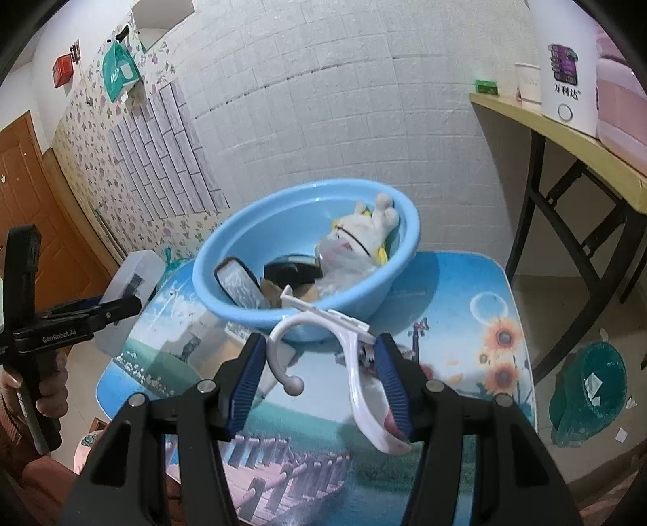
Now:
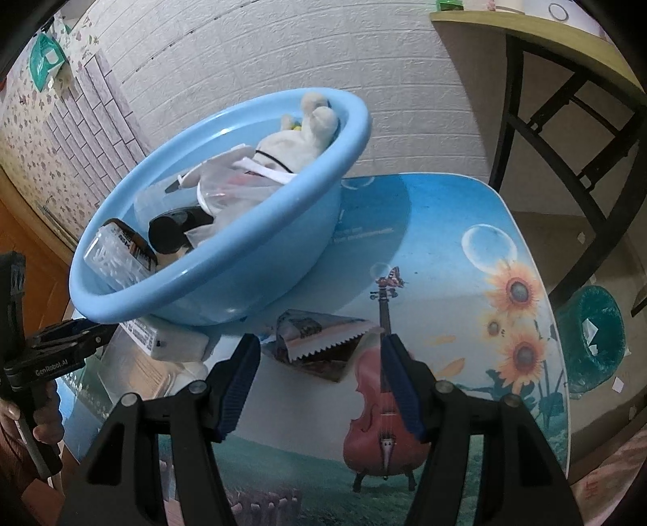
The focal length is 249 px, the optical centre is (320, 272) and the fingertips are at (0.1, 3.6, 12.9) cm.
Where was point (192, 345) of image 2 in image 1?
[284, 354]
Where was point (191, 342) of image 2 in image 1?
[284, 351]
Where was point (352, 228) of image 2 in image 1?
[399, 290]
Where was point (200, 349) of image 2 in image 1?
[289, 358]
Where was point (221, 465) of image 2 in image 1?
[293, 436]
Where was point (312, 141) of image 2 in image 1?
[380, 228]
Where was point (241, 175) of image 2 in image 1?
[339, 247]
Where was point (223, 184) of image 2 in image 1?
[330, 252]
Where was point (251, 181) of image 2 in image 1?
[346, 253]
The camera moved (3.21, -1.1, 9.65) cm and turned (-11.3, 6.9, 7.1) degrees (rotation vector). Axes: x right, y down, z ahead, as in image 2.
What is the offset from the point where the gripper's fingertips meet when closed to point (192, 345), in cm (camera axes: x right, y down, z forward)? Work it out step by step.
In image 1: (284, 354)
Lens distortion: too large to triangulate
Depth by eye: about 14.8 cm
Right of the camera: about -8.7 cm
Down from the camera: about 5.0 cm
Offset = (right, down, depth) - fingertips = (-8.7, 5.0, 14.8) - (0.1, 3.6, 12.9) = (-8.8, 1.4, 1.9) cm
If I closed now, would that point be between the fingertips? no
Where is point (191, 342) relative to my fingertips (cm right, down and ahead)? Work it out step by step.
In image 1: (284, 351)
Lens distortion: too large to triangulate
Depth by eye: about 14.7 cm
Right of the camera: about -8.7 cm
Down from the camera: about 4.7 cm
Offset = (right, down, depth) - fingertips = (-8.7, 4.7, 14.7) - (0.1, 3.6, 12.9) = (-8.8, 1.1, 1.8) cm
If I closed now, would that point be between the fingertips? no
